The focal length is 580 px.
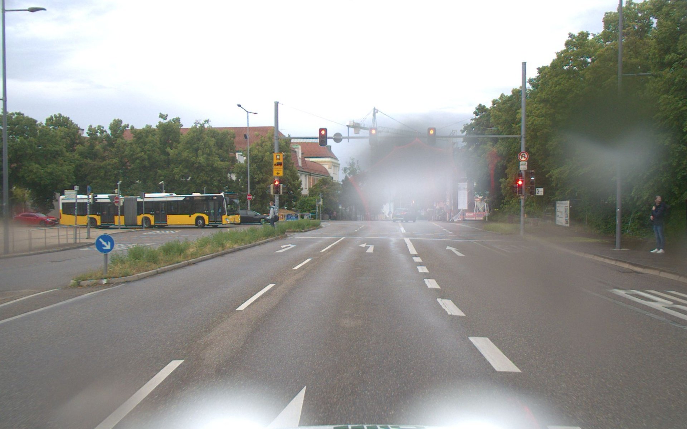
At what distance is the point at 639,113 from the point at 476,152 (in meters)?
42.1

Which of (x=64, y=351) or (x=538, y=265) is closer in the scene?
(x=64, y=351)

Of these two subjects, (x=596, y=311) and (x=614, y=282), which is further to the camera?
(x=614, y=282)

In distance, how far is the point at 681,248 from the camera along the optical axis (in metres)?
21.0

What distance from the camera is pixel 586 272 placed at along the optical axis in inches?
601

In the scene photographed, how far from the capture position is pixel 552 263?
17.5 metres

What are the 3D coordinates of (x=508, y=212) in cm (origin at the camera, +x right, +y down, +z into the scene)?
(1744, 15, 6339)

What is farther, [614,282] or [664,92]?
[664,92]

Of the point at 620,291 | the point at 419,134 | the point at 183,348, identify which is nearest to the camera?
the point at 183,348

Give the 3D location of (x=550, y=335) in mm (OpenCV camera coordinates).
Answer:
(2531, 1494, 7247)

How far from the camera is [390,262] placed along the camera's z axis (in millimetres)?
16713

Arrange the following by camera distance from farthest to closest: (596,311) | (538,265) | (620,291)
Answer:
(538,265) > (620,291) > (596,311)

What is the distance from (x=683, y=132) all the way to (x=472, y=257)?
10967mm

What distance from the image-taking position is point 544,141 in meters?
39.4

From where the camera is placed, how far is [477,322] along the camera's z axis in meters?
8.03

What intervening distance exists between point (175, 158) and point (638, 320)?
7588cm

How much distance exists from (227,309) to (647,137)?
19.6 metres

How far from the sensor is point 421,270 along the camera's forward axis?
1451 centimetres

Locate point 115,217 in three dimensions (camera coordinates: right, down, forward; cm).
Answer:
(-2212, 57, 5465)

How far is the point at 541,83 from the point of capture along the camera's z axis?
37759 millimetres

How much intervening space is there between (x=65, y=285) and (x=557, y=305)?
10398mm

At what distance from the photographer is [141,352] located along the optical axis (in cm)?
618

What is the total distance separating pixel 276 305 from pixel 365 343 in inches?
108
